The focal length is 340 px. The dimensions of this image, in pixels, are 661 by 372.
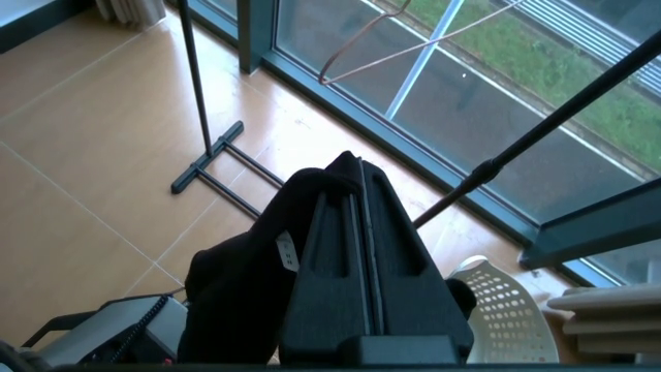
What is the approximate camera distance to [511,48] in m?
0.99

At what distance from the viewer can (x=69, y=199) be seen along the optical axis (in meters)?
1.16

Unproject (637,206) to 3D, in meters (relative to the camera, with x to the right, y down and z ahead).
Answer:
(0.984, 0.059, 1.056)

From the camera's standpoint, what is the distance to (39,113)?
1263mm

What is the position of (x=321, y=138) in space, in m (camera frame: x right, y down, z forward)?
(-0.032, -0.211, 1.464)

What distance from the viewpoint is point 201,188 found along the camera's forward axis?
1.27 m

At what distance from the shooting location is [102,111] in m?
1.32

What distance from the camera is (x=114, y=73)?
1.40 metres

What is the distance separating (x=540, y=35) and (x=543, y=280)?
1000 millimetres

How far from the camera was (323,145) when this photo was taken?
1451 millimetres

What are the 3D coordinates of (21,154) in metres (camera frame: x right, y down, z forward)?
(-1.105, -0.119, 1.185)

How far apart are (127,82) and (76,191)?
511 millimetres

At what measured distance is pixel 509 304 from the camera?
1090 mm

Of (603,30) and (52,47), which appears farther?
(52,47)

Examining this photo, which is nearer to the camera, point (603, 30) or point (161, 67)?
point (603, 30)

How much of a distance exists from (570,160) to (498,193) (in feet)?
1.11

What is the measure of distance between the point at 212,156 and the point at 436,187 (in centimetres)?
95.2

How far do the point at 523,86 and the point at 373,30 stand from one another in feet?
1.78

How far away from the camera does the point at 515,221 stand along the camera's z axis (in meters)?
1.43

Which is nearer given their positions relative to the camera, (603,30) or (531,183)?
(603,30)

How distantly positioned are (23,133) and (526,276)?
6.706 ft
